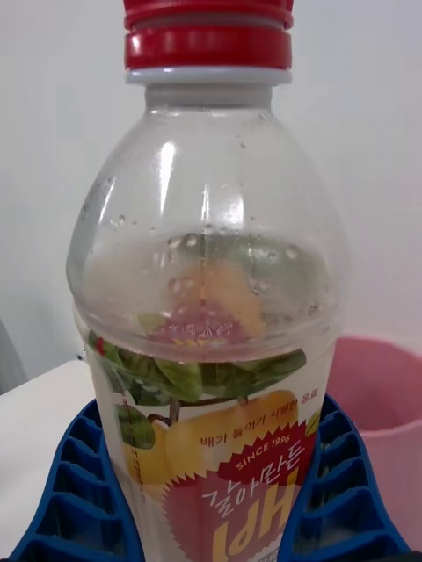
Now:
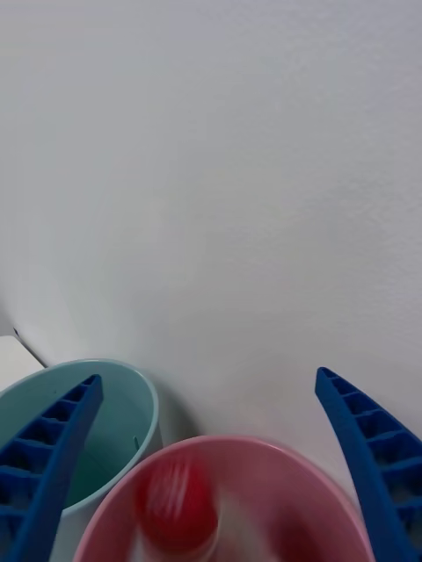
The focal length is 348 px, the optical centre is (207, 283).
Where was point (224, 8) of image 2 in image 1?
[311, 97]
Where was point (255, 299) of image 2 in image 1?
[333, 241]
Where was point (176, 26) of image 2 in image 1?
[281, 106]
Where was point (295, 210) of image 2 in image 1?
[355, 183]
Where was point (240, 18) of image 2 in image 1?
[320, 100]
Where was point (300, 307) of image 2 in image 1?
[361, 236]
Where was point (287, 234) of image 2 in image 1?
[351, 197]
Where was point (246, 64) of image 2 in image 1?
[324, 119]
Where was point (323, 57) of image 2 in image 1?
[364, 113]
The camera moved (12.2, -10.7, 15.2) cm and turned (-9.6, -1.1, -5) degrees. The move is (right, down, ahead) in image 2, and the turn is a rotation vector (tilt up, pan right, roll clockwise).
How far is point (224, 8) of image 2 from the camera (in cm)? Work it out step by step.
Match in image 1: (311, 97)
Lens distortion: too large to triangulate
Depth ≈ 15.8 cm
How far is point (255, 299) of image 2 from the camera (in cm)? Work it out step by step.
Match in image 1: (333, 241)
Lens distortion: small
With the camera's turn undone = (333, 241) rotated by (9.6, 1.1, 5) degrees = (351, 192)
Parallax in y = 192 − 299 = -107 px
Pixels from centre = 192 − 283 = -91 px
Depth = (focal length × move down − pixels from centre × move ahead) / parallax = (348 × (-10.7) − (-91) × 15.2) / (-107) = (-3723.6 − (-1383.2)) / (-107) = -2340.4 / (-107) = 21.9 cm
